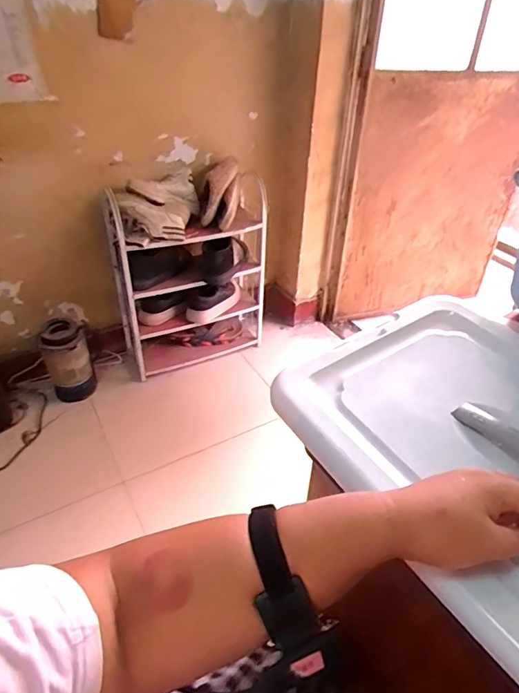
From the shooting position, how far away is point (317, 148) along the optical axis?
1.55 meters

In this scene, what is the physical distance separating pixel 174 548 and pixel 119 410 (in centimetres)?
124.4

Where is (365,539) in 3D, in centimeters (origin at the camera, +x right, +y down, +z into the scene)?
(7.6, 13.8, 32.5)

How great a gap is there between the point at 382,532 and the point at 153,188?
1.30 m

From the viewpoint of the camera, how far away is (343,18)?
1.36m

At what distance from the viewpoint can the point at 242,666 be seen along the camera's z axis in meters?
0.55

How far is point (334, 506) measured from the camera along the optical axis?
0.34 m

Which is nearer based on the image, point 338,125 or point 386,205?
point 338,125

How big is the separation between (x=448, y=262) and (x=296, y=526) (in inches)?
73.61

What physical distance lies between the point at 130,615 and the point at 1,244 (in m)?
1.26

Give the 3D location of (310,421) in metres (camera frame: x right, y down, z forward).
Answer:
(0.057, 0.083, 0.508)

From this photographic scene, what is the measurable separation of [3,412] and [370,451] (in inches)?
52.37

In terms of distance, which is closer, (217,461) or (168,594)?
(168,594)

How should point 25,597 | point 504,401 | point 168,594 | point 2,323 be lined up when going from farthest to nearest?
point 2,323, point 504,401, point 168,594, point 25,597

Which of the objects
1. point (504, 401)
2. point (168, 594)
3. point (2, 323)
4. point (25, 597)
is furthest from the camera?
point (2, 323)

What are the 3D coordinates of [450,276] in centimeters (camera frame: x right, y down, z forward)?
(85.0, -31.2, 200.8)

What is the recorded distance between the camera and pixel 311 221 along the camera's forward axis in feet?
5.53

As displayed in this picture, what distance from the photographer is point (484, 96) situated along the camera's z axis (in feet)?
5.19

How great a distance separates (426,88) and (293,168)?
1.675 feet

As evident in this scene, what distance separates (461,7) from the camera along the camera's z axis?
147.6 centimetres

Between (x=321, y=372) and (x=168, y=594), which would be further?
(x=321, y=372)

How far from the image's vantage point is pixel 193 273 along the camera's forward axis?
1462mm

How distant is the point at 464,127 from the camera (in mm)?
1632
